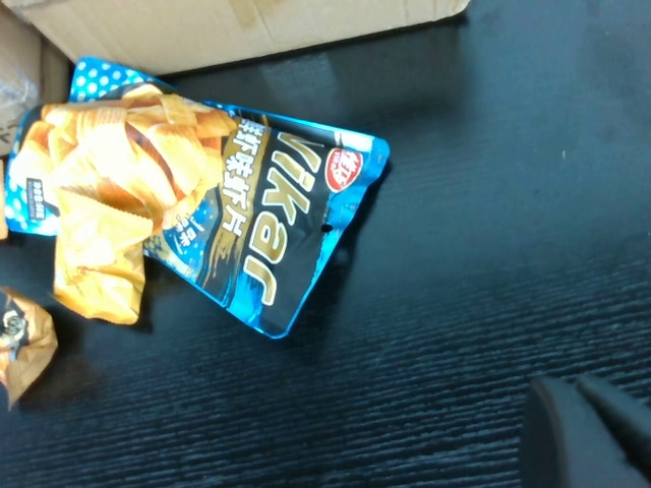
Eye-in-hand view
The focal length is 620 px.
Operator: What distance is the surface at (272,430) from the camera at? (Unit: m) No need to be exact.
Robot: roughly 0.37 metres
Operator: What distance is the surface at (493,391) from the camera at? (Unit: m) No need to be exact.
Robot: roughly 0.36 metres
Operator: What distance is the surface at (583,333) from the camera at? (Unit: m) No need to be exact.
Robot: roughly 0.36 metres
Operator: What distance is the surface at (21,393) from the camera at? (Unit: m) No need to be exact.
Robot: roughly 0.41 metres
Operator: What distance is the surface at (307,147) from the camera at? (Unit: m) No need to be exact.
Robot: roughly 0.40 metres
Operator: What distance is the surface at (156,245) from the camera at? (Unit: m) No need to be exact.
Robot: roughly 0.40 metres
